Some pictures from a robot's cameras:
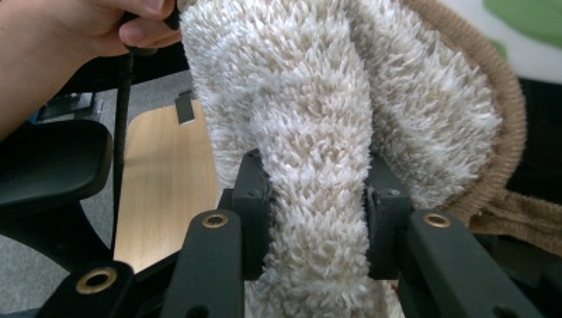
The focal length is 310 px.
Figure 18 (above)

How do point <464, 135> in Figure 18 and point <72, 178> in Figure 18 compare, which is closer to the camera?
point <464, 135> in Figure 18
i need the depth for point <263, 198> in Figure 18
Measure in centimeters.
7.6 centimetres
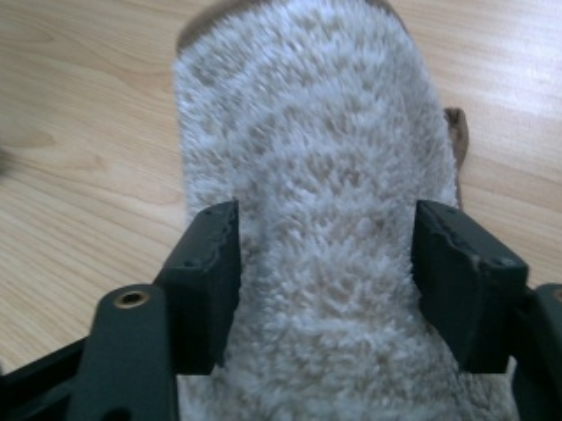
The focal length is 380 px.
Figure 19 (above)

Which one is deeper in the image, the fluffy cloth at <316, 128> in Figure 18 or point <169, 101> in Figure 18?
point <169, 101> in Figure 18
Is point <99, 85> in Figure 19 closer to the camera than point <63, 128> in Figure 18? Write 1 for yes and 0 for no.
1
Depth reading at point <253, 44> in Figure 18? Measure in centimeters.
8.0 centimetres
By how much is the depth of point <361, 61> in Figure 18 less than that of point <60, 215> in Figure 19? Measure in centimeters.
8.8 centimetres
